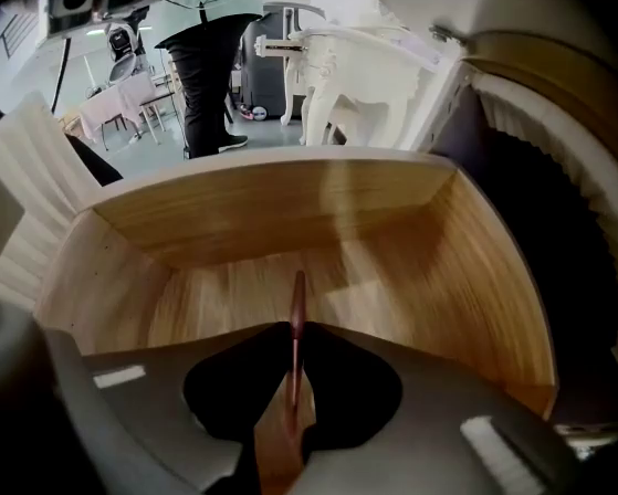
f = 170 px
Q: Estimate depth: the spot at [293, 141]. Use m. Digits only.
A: 1.205
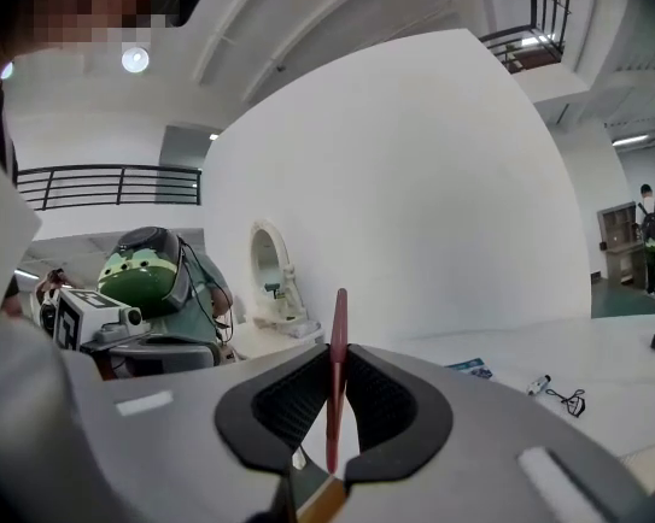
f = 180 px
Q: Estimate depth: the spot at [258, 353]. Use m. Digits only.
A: 0.873
